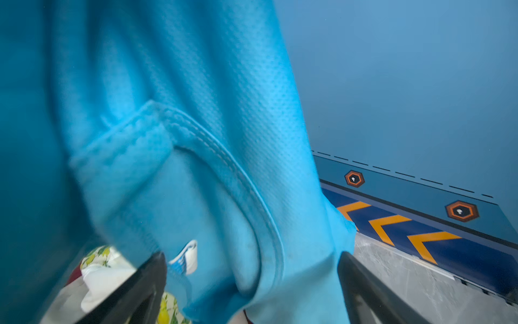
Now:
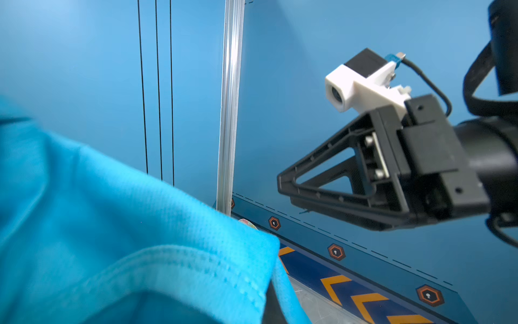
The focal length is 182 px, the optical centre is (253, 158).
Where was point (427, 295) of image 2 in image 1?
[459, 211]
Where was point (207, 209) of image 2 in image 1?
moved
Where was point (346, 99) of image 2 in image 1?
moved
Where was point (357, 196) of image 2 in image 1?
moved
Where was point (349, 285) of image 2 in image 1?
[368, 211]
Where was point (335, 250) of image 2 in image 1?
[353, 177]
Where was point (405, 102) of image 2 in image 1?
moved
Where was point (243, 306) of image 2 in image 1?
moved
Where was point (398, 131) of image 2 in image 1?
moved
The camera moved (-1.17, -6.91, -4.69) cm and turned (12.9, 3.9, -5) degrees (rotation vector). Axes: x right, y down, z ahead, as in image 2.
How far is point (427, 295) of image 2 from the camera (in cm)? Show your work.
Match in image 1: (459, 211)
Lens distortion: small, but non-square pixels can throw off triangulation
Estimated depth ≈ 40.7 cm
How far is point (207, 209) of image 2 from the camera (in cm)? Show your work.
Match in image 1: it moved, so can't triangulate
Estimated depth ≈ 8.1 cm
